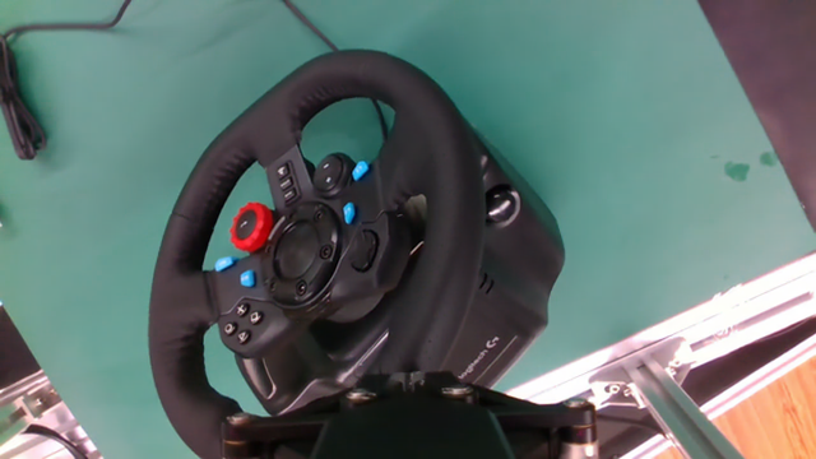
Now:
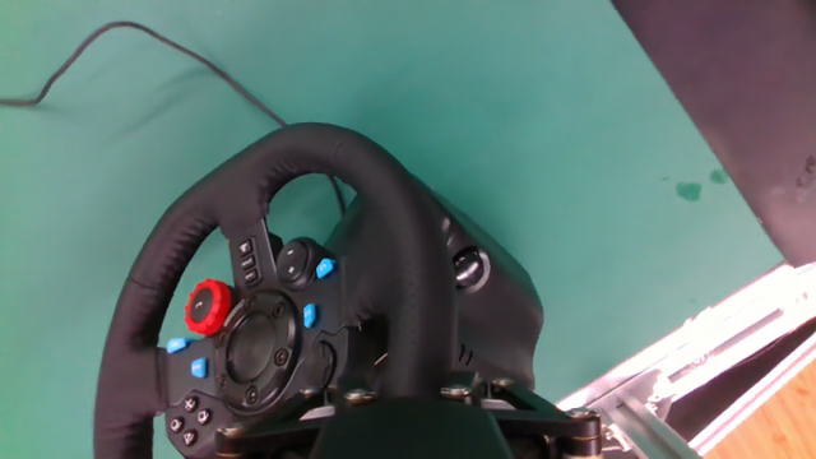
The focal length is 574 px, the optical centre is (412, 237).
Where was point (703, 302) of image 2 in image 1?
[734, 279]
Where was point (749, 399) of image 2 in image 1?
[764, 373]
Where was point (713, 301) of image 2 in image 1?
[745, 279]
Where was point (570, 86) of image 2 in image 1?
[634, 54]
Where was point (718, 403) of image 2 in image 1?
[734, 374]
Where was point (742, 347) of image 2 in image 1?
[766, 325]
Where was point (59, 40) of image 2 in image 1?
out of view
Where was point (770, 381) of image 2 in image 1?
[788, 359]
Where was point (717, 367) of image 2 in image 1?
[739, 341]
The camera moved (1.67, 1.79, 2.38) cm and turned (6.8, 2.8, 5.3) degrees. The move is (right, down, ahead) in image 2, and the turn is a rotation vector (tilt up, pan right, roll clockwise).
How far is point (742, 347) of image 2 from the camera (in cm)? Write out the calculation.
Match in image 1: (766, 325)
Lens distortion: small
Without the rotation = (766, 325) rotated by (-6.8, -2.8, -5.3) degrees = (745, 361)
Disparity in y = 361 - 347 = 14 px
Pixels from centre = 361 - 237 = 124 px
Depth = (focal length · move down - pixels from centre · move ahead) / disparity = (574 · 1.79 - 124 · 2.38) / 14 = (1027.46 - 295.12) / 14 = 732.34 / 14 = 52.3 cm
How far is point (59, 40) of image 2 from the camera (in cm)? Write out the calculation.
Match in image 1: out of view, so can't triangulate
Depth ≈ 47.6 cm
